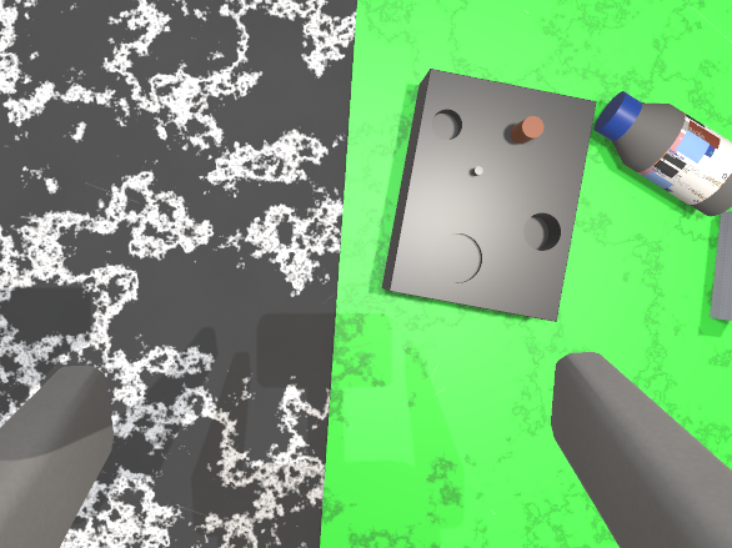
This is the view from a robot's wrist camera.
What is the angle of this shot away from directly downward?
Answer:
6 degrees
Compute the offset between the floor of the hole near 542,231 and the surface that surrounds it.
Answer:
2.2 cm
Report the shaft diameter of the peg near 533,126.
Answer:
1.3 cm
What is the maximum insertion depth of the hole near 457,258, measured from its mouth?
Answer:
0.4 cm
